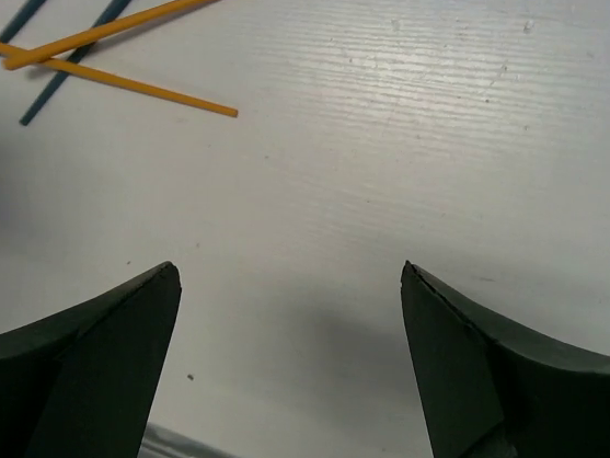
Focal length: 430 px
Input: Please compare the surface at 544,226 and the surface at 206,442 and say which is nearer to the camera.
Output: The surface at 544,226, by the look of it.
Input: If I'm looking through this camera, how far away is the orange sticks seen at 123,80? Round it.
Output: Somewhere near 0.27 m.
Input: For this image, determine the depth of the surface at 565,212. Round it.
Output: It's about 0.21 m away.
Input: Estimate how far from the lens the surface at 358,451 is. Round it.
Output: Somewhere near 0.26 m.
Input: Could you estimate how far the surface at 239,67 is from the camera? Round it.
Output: Maybe 0.25 m.
